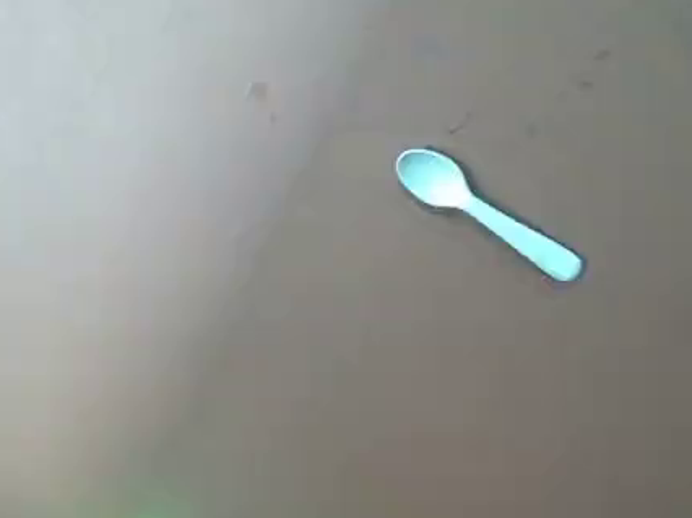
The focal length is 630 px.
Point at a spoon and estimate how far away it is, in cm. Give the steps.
Location: (488, 218)
Opposite edges: (399, 157), (581, 267)
Apparent size = √((581 - 399)² + (267 - 157)²) = 213 px
True size ≈ 15.8 cm
Depth = focal length · true size / apparent size = 630 · 15.8 / 213 = 46.7 cm
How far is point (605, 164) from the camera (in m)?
0.431
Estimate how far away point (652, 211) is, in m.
0.445
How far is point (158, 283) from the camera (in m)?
0.496
